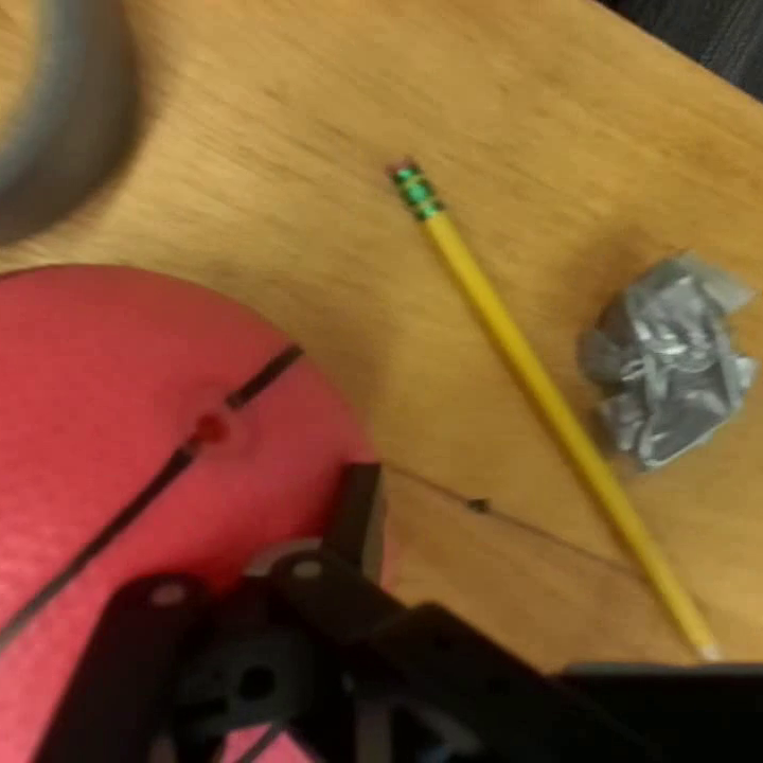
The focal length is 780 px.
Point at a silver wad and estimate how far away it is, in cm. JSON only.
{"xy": [660, 358], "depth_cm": 21.1}
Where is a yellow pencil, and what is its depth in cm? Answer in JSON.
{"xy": [415, 192], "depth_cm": 20.7}
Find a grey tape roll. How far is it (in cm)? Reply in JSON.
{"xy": [20, 187], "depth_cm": 16.0}
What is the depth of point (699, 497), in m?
0.240
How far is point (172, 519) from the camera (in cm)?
12.2
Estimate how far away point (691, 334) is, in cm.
20.9
